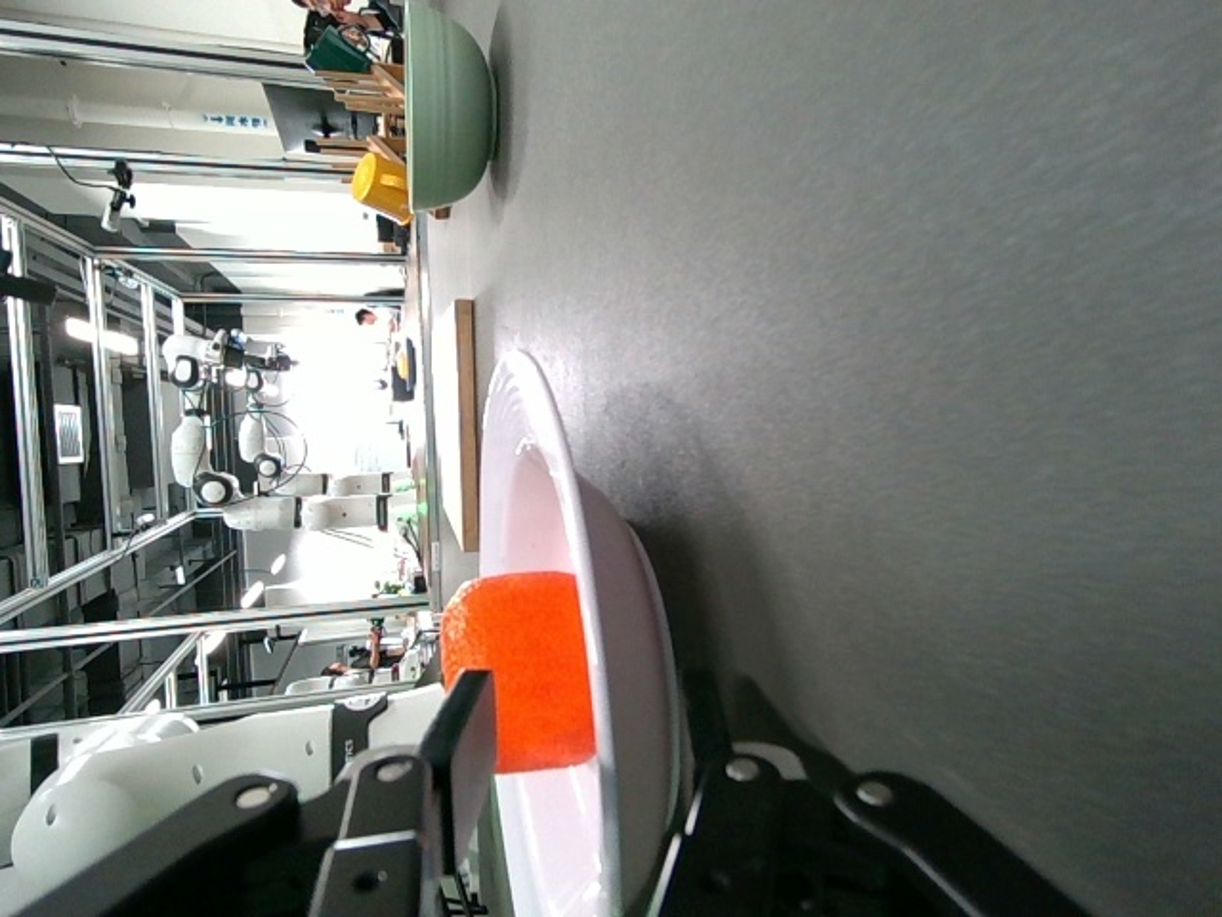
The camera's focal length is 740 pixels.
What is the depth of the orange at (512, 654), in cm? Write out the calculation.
Real size ≈ 5.6 cm
Edge pixels: (504, 573), (526, 772)
Size in the image = √((526 − 504)² + (772 − 573)²) = 200 px
Depth = focal length × real size / size in the image = 740 × 5.6 / 200 = 20.7 cm
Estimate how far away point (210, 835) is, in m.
0.102
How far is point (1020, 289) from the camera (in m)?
0.088
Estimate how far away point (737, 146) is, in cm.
15.6
